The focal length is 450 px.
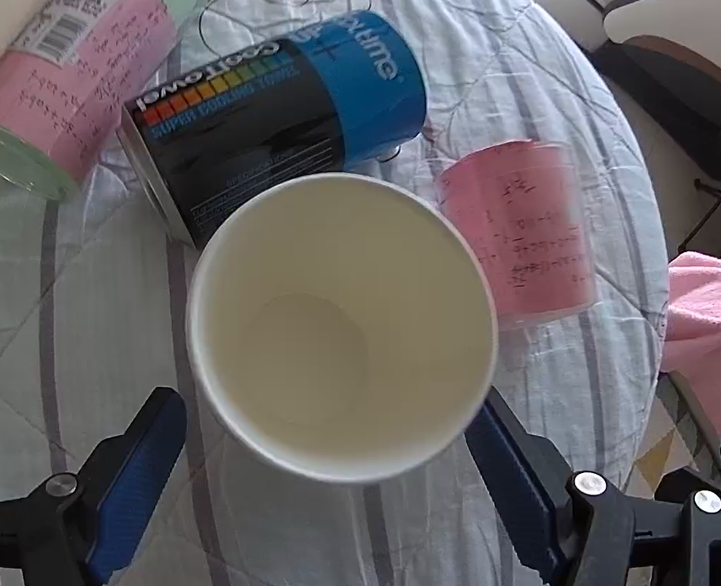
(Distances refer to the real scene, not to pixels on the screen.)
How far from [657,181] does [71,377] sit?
170.2cm

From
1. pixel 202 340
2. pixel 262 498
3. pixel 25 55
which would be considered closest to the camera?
pixel 202 340

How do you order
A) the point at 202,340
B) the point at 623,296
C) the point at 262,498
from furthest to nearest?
the point at 623,296 > the point at 262,498 > the point at 202,340

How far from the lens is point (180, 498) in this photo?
0.155 m

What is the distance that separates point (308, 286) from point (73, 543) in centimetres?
9.7

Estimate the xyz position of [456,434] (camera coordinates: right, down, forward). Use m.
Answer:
(0.022, 0.032, 0.097)

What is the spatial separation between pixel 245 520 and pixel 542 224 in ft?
0.535

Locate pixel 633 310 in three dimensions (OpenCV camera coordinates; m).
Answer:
(0.163, 0.012, 0.232)

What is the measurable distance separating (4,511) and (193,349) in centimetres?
5.6

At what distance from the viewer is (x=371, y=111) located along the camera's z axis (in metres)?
0.156

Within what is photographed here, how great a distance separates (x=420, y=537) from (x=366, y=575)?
0.029m

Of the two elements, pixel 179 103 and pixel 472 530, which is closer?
pixel 179 103

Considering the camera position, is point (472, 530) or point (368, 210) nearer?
point (368, 210)

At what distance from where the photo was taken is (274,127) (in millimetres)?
139

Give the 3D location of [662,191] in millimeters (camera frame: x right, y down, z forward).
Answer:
(1082, -342, 1305)

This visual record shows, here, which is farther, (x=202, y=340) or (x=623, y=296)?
(x=623, y=296)

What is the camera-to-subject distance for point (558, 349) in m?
0.212

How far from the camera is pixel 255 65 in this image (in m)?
0.138

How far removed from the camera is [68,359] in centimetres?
15.4

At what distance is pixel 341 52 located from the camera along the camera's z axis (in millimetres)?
146

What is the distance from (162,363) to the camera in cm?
16.5

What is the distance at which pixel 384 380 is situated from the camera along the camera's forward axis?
13.3 cm

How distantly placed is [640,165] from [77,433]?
0.364 meters
